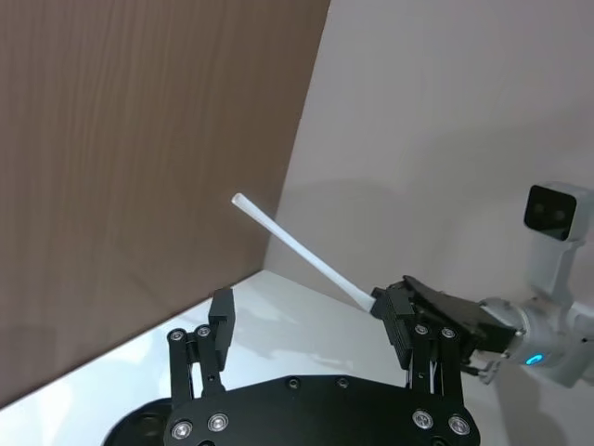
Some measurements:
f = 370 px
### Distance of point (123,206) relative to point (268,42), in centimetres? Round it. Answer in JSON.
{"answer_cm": 34}

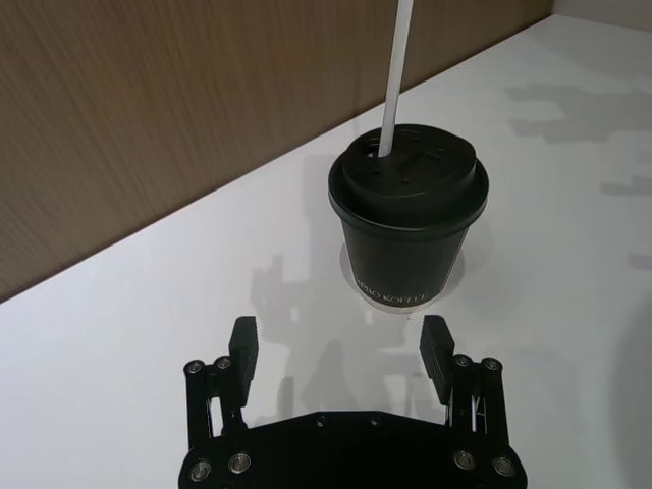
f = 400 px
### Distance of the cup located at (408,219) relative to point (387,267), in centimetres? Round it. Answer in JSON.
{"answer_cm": 4}

